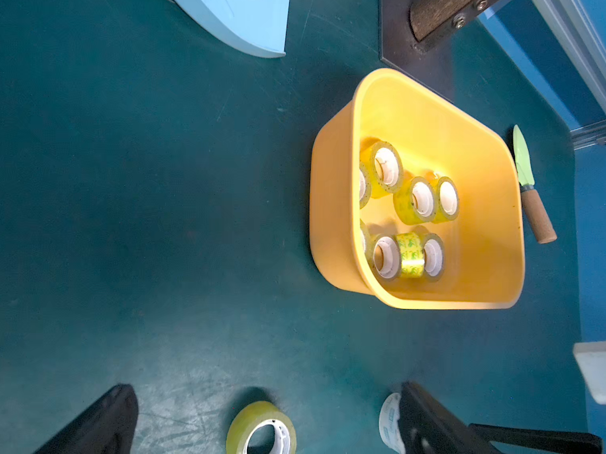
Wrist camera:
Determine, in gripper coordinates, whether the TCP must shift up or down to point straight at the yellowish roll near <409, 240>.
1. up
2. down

2

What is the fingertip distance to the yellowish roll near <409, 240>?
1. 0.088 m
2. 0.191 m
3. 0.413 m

2

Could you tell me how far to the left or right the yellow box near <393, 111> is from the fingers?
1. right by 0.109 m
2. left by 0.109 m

1

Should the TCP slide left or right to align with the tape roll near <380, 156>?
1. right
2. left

1

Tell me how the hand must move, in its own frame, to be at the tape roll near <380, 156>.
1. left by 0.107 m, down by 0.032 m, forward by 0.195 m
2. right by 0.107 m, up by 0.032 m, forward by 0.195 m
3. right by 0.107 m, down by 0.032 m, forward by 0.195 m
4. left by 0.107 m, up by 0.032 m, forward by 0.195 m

2

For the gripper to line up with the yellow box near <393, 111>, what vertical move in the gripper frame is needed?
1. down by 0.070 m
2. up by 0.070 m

2

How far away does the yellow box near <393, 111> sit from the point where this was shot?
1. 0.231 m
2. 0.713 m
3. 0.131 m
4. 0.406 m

1

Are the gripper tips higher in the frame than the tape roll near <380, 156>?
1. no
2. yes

1

